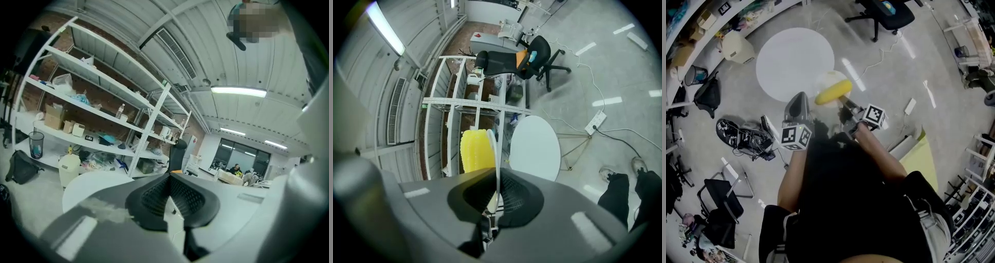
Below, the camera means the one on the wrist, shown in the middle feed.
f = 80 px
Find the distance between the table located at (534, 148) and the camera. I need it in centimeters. 41.8
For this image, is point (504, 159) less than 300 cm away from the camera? yes
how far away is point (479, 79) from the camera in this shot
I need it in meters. 1.272
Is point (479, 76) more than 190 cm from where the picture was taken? no
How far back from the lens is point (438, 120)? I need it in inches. 54.2
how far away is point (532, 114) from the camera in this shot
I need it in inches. 54.3
